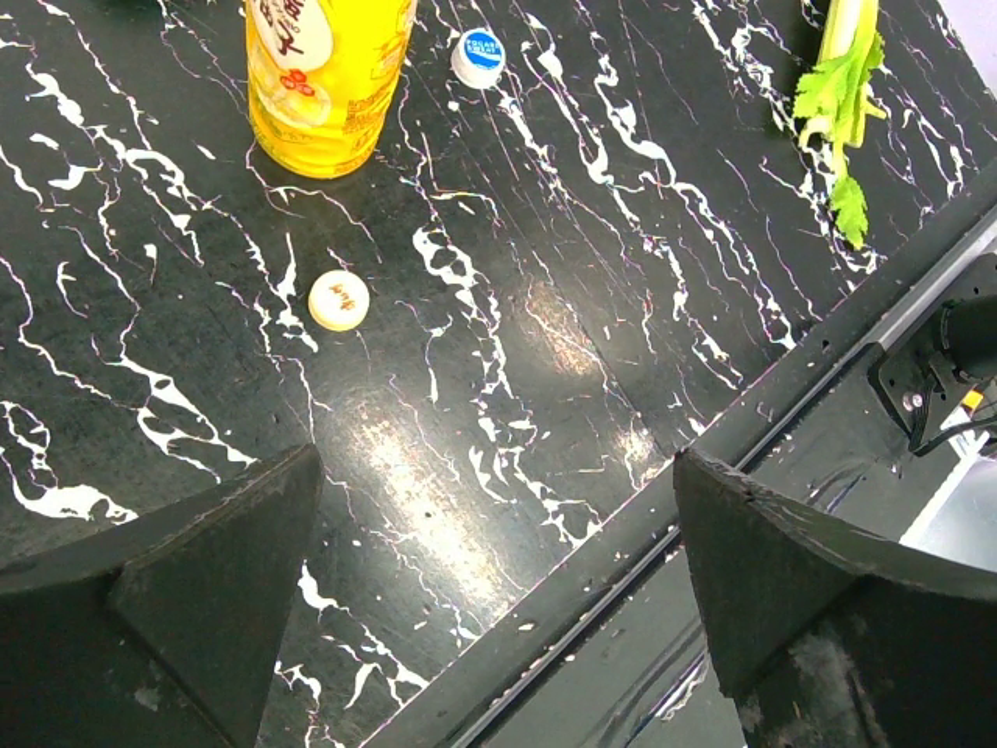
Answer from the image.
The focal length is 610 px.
From the camera's view, the hand is located, with respect to the orange juice bottle, on the right.
The direction the yellow cap at column 340, row 296 must move sideways to be horizontally centred in the image is right.
The vertical direction in the picture that takes the yellow cap at column 340, row 296 to the orange juice bottle is up.
